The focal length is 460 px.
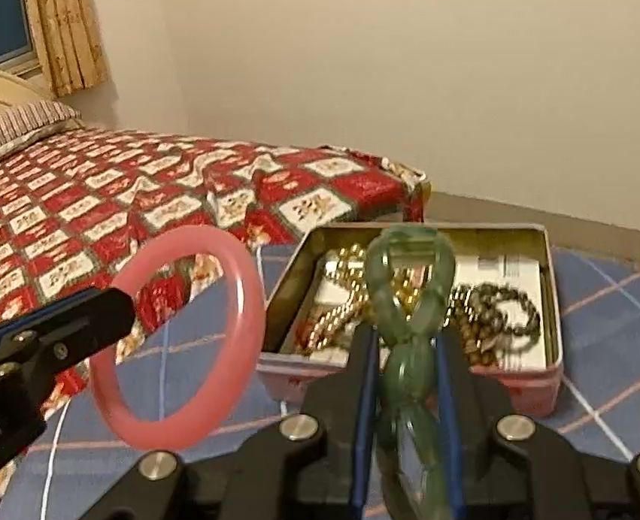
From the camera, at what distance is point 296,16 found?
160.0 cm

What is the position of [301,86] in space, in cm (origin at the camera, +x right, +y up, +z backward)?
(-9.1, 69.6, -176.9)

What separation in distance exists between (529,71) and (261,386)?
124.0 cm

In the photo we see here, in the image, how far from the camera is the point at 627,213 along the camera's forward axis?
1187mm

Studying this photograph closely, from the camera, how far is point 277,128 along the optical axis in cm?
198.7

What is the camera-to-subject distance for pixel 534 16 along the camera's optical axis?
1.065 metres

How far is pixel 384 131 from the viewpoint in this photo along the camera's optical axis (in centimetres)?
162.9

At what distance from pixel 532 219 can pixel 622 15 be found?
2.426 ft

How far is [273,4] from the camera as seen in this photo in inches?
64.50

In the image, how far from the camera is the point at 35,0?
157.9 centimetres

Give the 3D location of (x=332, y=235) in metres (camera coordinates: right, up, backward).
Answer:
(0.011, 0.021, -0.398)

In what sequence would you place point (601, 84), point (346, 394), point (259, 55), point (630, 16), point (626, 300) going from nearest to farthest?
point (346, 394) → point (626, 300) → point (630, 16) → point (601, 84) → point (259, 55)

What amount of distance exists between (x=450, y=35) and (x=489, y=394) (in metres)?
1.430

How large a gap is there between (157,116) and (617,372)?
8.208 ft

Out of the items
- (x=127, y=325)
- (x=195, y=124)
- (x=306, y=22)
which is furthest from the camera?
(x=195, y=124)

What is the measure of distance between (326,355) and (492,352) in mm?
113

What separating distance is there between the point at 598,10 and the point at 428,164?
806mm

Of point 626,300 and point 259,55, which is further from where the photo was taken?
point 259,55

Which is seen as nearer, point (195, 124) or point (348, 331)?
point (348, 331)

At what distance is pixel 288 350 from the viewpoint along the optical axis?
33.8 centimetres

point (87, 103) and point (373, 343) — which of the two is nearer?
point (373, 343)

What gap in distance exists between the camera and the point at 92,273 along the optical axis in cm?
49.7

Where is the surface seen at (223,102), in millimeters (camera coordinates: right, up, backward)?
(-492, 757, -2141)
